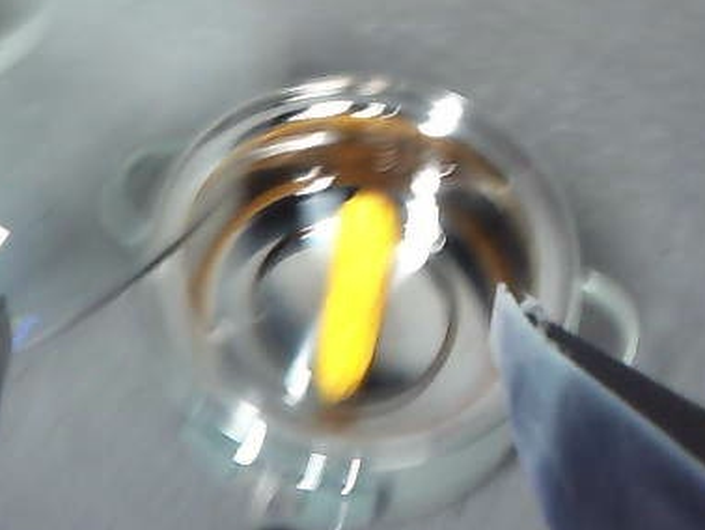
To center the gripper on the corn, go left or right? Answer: Right
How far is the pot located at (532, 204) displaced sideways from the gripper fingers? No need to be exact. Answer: 15 cm right
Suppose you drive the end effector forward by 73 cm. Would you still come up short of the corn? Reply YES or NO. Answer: NO
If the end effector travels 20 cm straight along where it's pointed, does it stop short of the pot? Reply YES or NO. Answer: YES
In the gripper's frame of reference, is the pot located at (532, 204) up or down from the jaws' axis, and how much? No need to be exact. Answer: 12 cm down
